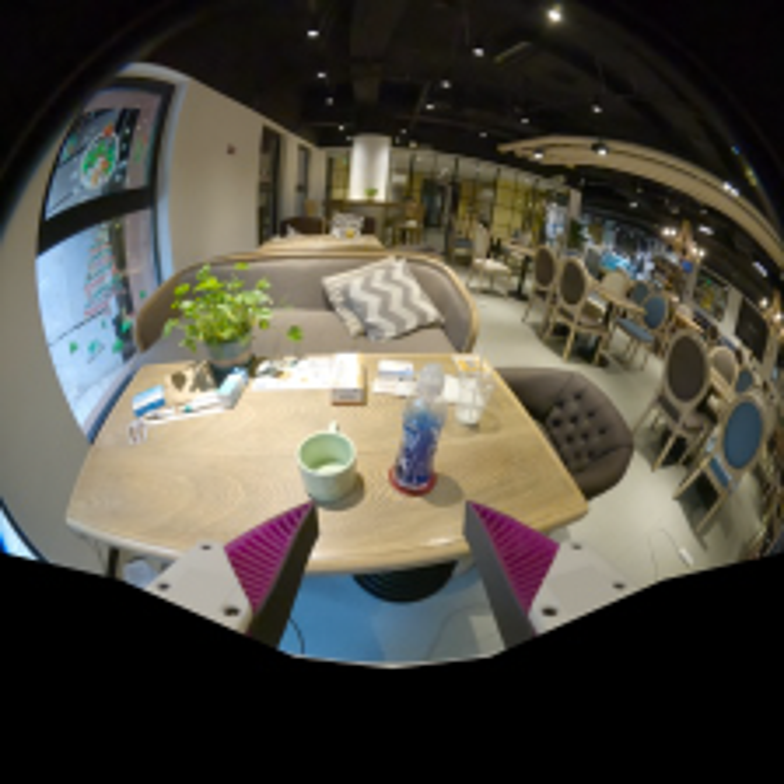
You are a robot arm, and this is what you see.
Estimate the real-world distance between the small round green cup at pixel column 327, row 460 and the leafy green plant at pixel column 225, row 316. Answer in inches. 17 in
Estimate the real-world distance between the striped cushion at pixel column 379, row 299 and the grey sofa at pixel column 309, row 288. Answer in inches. 18 in
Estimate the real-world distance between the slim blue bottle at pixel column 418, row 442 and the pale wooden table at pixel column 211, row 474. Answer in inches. 16 in
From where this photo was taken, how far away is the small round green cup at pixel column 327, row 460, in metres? 0.56 m
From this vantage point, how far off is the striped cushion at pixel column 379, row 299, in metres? 1.50 m
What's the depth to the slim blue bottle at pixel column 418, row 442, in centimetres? 47 cm
